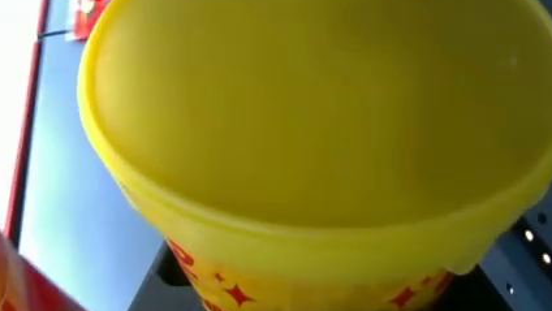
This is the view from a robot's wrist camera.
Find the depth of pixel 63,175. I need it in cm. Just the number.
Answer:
34.2
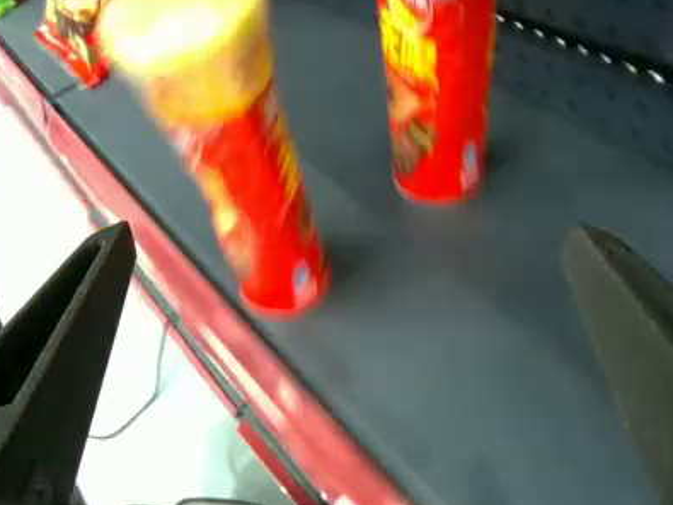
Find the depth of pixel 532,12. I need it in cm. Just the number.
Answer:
44.1
